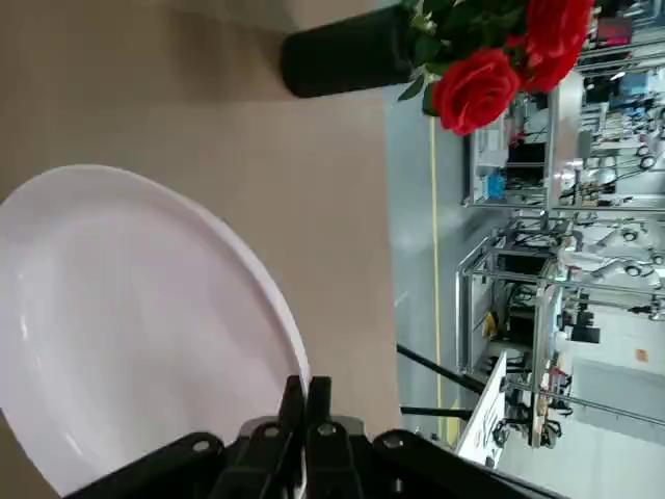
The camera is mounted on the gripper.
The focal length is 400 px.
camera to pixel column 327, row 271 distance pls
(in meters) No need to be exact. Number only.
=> 0.74
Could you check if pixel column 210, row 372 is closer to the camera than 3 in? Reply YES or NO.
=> NO
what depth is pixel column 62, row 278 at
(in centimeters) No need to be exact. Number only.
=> 18
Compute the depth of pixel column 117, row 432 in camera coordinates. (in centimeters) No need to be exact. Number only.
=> 20
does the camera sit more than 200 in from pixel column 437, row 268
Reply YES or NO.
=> NO
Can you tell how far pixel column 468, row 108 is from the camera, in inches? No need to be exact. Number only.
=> 17
